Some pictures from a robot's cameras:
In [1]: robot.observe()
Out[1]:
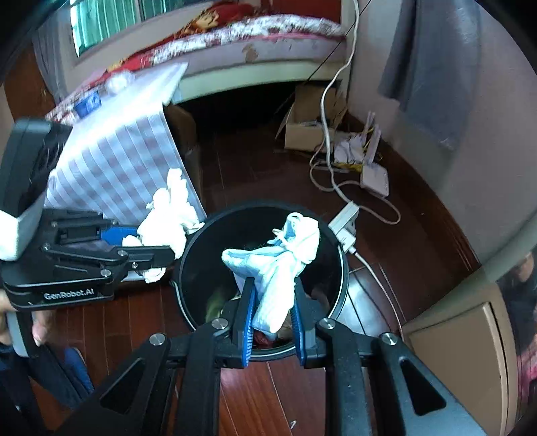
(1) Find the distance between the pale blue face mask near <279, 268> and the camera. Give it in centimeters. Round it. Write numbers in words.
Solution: Ten centimetres.
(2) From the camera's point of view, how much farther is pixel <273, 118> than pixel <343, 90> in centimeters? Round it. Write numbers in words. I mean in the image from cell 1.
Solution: Eighteen centimetres.
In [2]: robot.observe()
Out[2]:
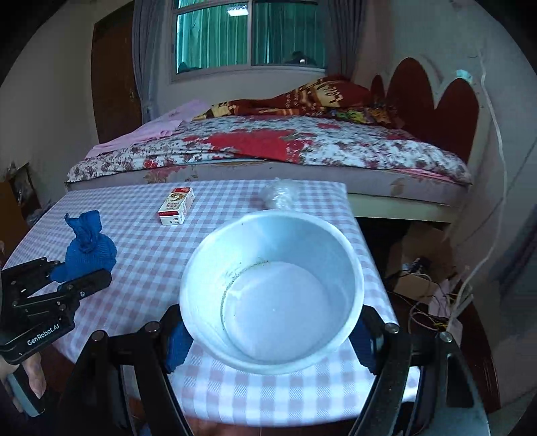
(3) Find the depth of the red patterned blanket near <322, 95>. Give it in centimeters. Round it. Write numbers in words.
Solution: One hundred fifteen centimetres.
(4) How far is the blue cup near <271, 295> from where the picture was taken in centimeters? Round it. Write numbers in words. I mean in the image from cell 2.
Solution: Twelve centimetres.
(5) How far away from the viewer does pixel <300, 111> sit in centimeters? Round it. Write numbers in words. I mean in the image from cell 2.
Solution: One hundred twenty-two centimetres.
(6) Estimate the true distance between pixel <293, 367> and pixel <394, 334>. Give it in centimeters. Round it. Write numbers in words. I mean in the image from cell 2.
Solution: Four centimetres.
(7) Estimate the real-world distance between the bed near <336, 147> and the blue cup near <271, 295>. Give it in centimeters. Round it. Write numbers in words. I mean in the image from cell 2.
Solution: Sixty centimetres.
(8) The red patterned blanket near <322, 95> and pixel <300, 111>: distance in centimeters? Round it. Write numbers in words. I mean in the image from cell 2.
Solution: Nineteen centimetres.
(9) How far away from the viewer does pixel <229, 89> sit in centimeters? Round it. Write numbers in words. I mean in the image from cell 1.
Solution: Sixty-six centimetres.
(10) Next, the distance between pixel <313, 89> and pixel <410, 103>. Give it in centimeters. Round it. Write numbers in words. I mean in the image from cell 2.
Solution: Seventy-eight centimetres.
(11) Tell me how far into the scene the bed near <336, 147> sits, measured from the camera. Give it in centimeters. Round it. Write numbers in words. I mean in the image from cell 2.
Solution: Fifty-nine centimetres.
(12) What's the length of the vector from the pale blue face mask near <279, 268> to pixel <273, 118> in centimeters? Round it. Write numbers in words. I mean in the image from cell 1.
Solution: One hundred four centimetres.
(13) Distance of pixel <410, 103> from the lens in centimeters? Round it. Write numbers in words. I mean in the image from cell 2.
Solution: Ninety-two centimetres.
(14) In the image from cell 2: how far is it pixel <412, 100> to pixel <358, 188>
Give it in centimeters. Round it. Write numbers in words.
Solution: Ninety-seven centimetres.
